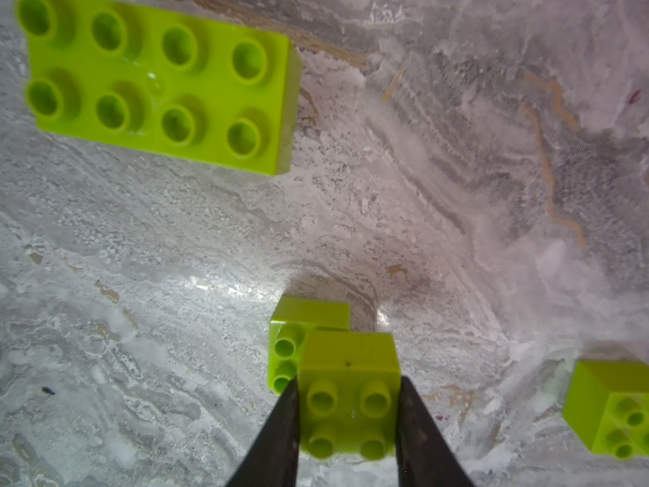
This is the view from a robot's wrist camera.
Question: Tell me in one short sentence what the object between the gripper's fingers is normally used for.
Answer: It is normally used for building toy structures by snapping it together with other pieces.

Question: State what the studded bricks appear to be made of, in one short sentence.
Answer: The bricks appear to be made of plastic.

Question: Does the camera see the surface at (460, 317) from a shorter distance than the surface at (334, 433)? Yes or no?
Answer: No.

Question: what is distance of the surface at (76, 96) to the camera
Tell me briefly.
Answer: Depth: 7.2 cm.

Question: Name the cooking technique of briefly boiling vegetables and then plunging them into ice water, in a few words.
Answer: Blanching and shocking

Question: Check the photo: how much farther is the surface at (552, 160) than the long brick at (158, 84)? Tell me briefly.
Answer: 3.0 cm.

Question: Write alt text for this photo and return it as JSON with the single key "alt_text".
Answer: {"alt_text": "A gripper holds a lime-green toy brick above a marbled grey surface with more lime-green bricks on it."}

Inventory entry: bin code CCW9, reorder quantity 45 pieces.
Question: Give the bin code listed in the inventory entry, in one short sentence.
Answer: The bin code is CCW9.

